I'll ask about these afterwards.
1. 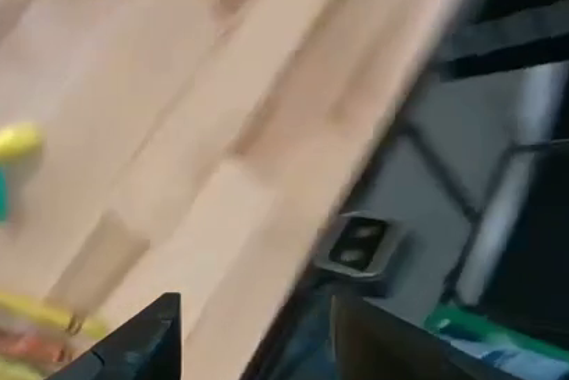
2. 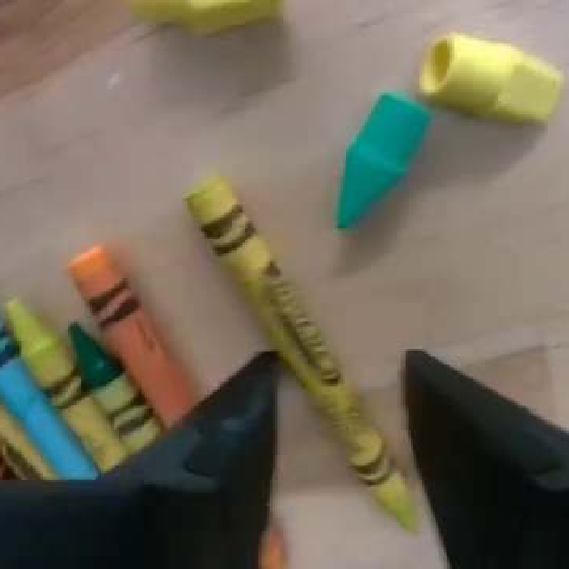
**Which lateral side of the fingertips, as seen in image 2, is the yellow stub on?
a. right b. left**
a.

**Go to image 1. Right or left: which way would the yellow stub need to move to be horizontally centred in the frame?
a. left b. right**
b.

